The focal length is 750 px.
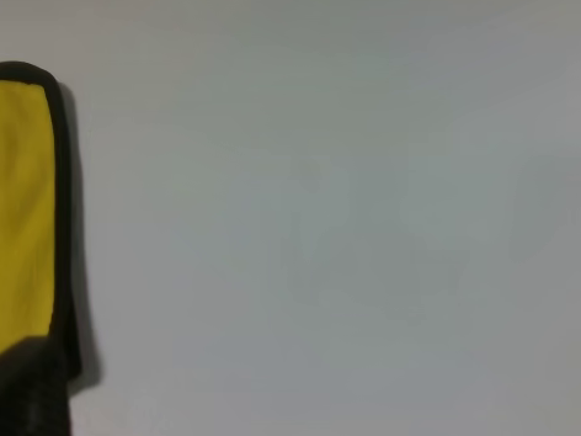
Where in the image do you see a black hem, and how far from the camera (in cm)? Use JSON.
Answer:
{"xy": [60, 203], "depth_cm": 47.5}

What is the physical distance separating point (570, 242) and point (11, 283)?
1.070 feet

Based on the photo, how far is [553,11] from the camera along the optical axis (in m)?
0.580

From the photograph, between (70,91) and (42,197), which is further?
(70,91)

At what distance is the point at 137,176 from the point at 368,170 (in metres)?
0.153

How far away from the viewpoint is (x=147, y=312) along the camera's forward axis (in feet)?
1.436

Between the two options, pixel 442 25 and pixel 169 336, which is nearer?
pixel 169 336

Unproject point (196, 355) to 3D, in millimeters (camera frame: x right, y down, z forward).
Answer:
(-51, 75, 418)

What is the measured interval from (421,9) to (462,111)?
0.390 feet

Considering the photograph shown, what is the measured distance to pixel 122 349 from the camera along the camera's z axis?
424 millimetres

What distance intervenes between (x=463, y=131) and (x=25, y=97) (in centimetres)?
30.2

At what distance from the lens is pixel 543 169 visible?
482mm

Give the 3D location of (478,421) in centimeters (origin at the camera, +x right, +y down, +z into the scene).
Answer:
(9.6, 10.4, 38.3)

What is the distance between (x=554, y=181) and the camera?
1.561ft

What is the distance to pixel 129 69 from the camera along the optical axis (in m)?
0.567

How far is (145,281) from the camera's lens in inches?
17.74

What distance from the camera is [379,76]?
547mm
